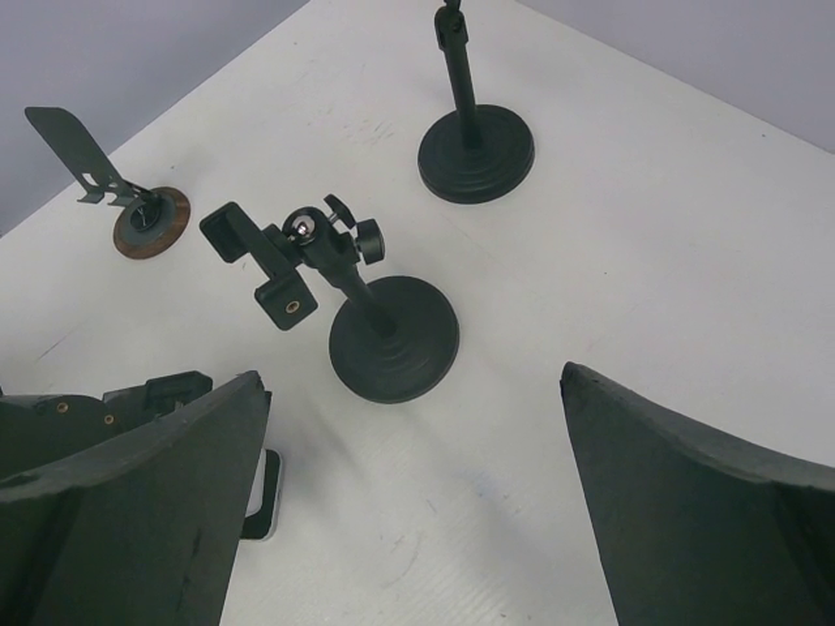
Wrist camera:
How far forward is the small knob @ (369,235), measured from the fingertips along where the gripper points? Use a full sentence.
In the gripper's forward direction, the gap from the tips to the small knob @ (369,235) measures 151 mm.
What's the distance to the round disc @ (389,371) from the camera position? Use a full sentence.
The distance between the lens and the round disc @ (389,371) is 410 mm.
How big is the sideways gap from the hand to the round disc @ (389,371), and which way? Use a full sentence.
The lateral shift required before the jaws line up with the round disc @ (389,371) is 23 mm left.
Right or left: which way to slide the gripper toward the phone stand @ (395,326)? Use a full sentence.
To center on the phone stand @ (395,326), the arm must translate left.
